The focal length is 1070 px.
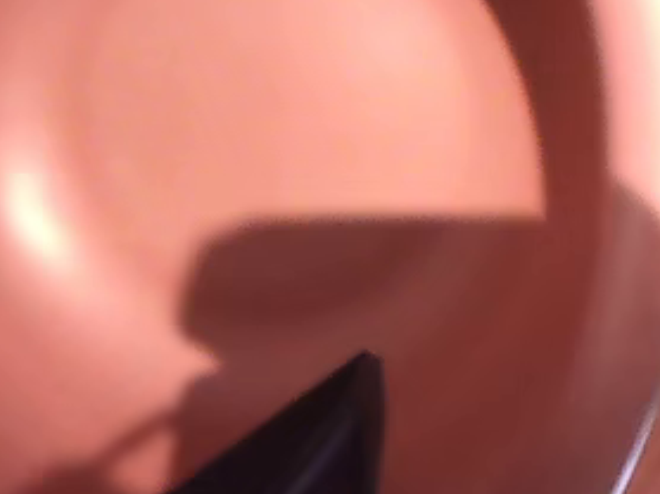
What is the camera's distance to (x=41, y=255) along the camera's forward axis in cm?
19.2

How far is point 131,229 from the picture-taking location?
19.3cm

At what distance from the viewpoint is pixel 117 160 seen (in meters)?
0.191

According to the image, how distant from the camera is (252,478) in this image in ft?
0.339

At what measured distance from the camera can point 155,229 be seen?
19.2 cm

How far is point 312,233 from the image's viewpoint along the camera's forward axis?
0.186 metres
